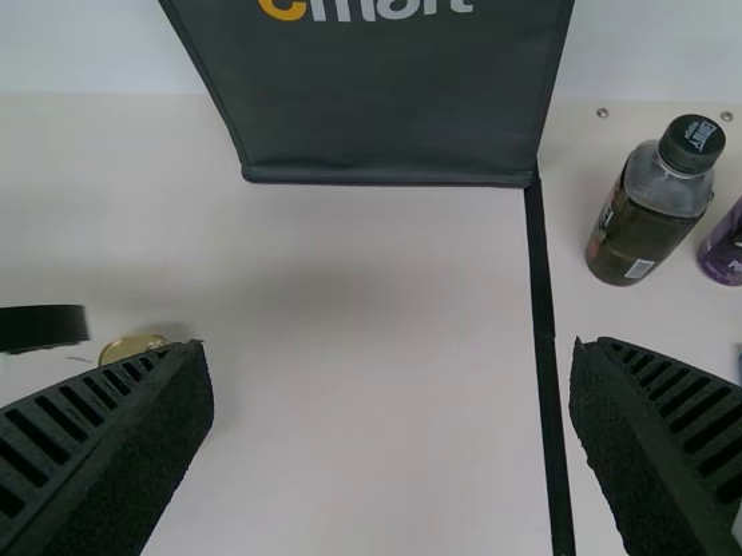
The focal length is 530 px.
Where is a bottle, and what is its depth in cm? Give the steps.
Location: (661, 194)
Edges: (618, 181), (697, 220)
Span in pixels = √((697 − 618)² + (220 − 181)²) = 88 px
Actual span ≈ 6.5 cm
Depth = focal length × actual span / span in pixels = 530 × 6.5 / 88 = 39.1 cm
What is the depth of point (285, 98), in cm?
44.7
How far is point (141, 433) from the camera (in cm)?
8.5
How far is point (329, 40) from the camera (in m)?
0.398
